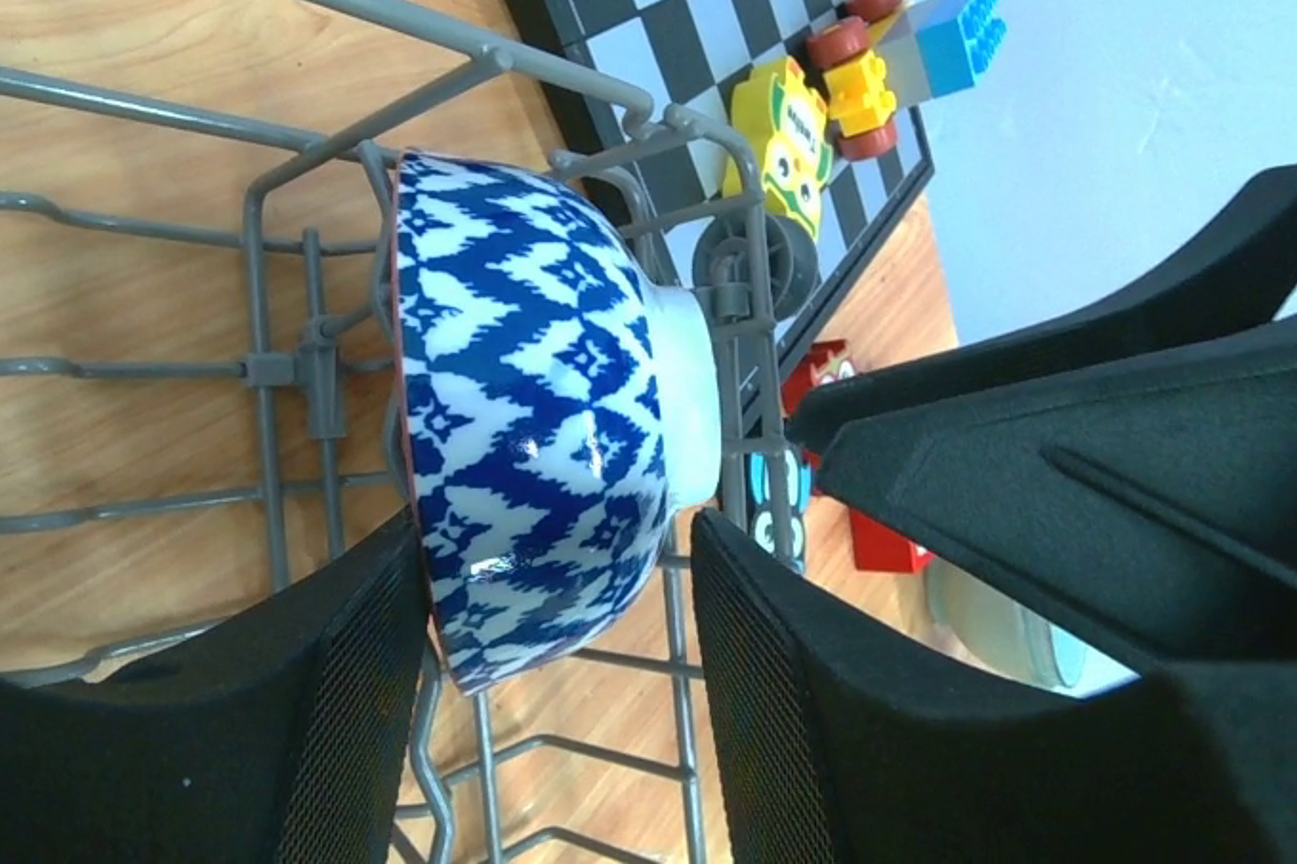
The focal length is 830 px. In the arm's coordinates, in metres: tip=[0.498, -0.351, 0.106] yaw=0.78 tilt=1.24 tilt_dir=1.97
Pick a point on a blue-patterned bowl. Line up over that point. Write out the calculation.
Blue-patterned bowl: pixel (563, 435)
Where the gripper would land: (559, 516)
Gap right in the image ≈ -0.016 m
Gap up in the image ≈ 0.011 m
Image right, in the arm's axes = (cos(yaw), sin(yaw)) = (cos(0.78), sin(0.78)) = (0.711, 0.703)
Image up, in the arm's axes = (-sin(yaw), cos(yaw)) = (-0.703, 0.711)
Move = gap right × image right + gap up × image up = -0.016 × (0.711, 0.703) + 0.011 × (-0.703, 0.711) = (-0.019, -0.003) m
Target = tip + move = (0.498, -0.351) + (-0.019, -0.003) = (0.479, -0.354) m
Length of the move = √((-0.019)² + (-0.003)²) = 0.019 m
Lined up to begin with (within 0.02 m)? 0.019 < 0.02, so yes
